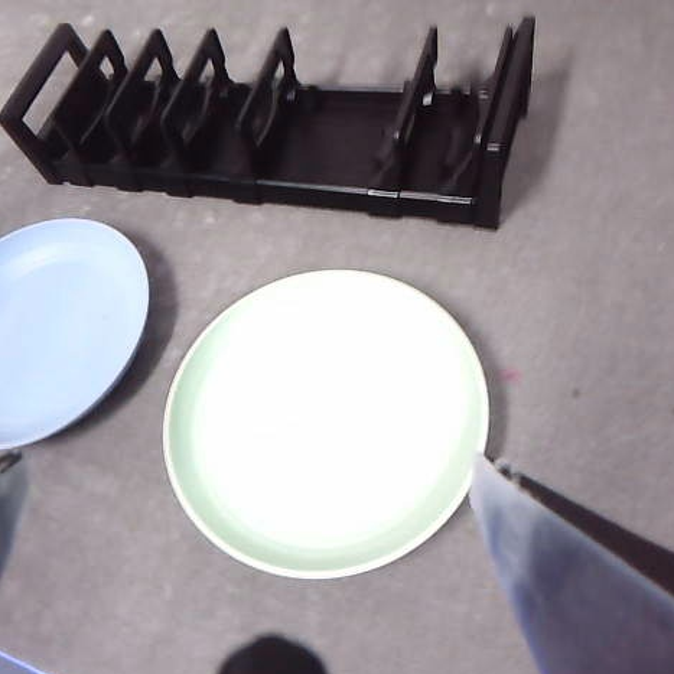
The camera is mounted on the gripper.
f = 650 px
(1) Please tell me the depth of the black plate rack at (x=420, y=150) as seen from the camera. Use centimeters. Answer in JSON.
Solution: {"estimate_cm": 49.2}
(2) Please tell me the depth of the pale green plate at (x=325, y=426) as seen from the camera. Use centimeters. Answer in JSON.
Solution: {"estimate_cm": 41.8}
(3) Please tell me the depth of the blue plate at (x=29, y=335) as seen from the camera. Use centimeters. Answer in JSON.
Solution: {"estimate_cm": 52.1}
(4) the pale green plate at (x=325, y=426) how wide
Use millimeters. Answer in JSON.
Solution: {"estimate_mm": 203}
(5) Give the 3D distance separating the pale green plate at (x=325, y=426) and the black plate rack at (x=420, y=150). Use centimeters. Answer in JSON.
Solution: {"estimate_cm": 22.7}
